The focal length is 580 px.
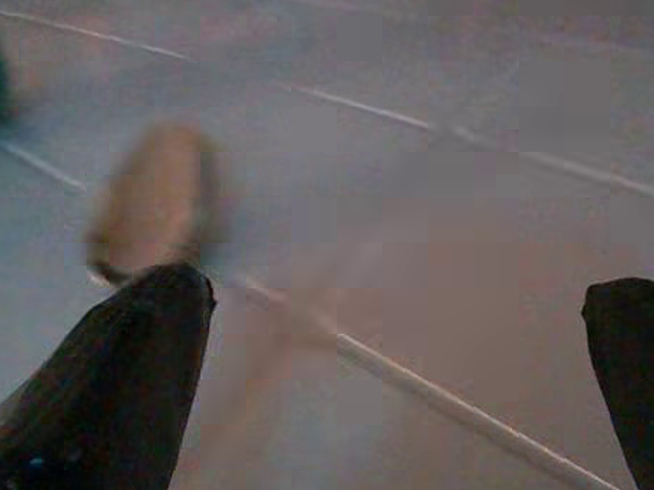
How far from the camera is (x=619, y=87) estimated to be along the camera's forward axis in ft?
0.788

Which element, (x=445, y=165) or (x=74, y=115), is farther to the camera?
(x=74, y=115)

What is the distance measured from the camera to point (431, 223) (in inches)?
7.07

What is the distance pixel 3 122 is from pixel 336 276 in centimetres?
18.7

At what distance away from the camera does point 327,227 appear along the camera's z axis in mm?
181

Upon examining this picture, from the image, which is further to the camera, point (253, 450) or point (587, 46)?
point (587, 46)

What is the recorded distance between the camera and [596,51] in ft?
0.886

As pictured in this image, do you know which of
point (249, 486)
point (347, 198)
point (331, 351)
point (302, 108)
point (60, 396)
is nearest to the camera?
point (60, 396)

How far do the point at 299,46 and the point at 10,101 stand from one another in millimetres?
145

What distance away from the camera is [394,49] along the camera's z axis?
0.290 m

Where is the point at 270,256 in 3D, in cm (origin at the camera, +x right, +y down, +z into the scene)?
(-1.7, 0.3, 17.2)

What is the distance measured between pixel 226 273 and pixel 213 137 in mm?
83

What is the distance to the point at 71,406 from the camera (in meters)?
0.061

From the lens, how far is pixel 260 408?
0.132 m

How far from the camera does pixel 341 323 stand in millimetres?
151

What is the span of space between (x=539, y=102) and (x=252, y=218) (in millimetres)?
132

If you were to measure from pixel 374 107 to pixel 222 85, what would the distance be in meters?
0.077

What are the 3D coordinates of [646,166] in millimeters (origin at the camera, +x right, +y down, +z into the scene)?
(109, -27, 193)

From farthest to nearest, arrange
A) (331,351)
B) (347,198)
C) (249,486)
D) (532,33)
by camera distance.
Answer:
(532,33) → (347,198) → (331,351) → (249,486)

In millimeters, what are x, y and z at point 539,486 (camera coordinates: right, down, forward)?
(43, 48, 112)

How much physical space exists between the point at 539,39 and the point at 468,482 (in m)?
0.243

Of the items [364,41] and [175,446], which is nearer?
[175,446]

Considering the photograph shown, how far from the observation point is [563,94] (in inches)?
9.40
